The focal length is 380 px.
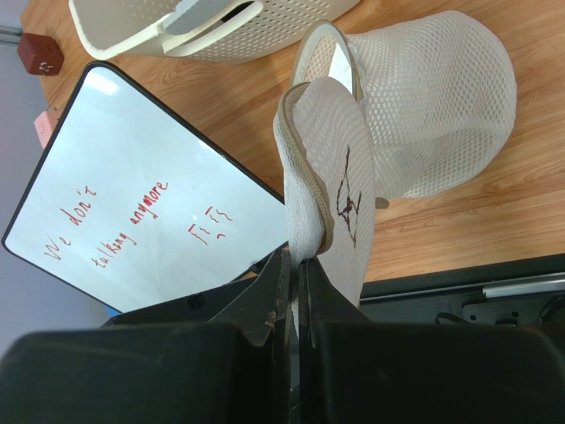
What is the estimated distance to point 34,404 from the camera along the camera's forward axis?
31mm

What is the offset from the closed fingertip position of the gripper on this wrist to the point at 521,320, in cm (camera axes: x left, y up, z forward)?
(-16.6, -6.1, 11.4)

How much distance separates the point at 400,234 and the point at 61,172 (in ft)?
1.396

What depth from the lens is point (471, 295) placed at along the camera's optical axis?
0.390 meters

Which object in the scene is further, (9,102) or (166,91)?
(9,102)

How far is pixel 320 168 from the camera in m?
0.139

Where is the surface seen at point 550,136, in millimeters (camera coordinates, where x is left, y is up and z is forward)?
(-239, 68, 326)

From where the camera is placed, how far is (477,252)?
38.3 cm

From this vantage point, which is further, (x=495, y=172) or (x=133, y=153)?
(x=133, y=153)

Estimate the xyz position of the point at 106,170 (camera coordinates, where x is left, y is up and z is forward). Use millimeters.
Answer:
(216, 51, 473)

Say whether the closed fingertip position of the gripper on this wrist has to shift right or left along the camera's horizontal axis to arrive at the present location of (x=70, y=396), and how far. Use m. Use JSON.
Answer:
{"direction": "left", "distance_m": 0.023}

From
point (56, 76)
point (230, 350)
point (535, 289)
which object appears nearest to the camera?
point (230, 350)

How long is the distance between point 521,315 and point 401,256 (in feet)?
0.551

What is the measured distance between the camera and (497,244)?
36.9cm

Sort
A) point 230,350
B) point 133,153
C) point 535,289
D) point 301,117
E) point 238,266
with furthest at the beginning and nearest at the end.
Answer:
point 238,266 > point 133,153 > point 535,289 > point 301,117 > point 230,350

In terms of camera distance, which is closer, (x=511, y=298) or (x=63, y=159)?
(x=511, y=298)

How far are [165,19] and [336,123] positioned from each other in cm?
22.1

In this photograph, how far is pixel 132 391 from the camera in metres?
0.031

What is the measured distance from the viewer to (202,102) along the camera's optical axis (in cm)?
57.6

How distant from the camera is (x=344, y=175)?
0.528 feet

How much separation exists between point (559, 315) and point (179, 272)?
1.559 feet

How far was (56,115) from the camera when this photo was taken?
0.776 meters

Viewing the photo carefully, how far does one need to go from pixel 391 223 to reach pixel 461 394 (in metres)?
0.419

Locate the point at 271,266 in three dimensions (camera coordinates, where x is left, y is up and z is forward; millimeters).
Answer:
(3, -17, 117)

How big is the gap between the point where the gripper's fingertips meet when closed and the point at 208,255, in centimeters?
41.2

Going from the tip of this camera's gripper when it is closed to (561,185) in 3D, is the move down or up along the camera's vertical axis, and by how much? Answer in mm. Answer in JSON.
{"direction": "up", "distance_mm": 41}

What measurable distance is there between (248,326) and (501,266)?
380mm
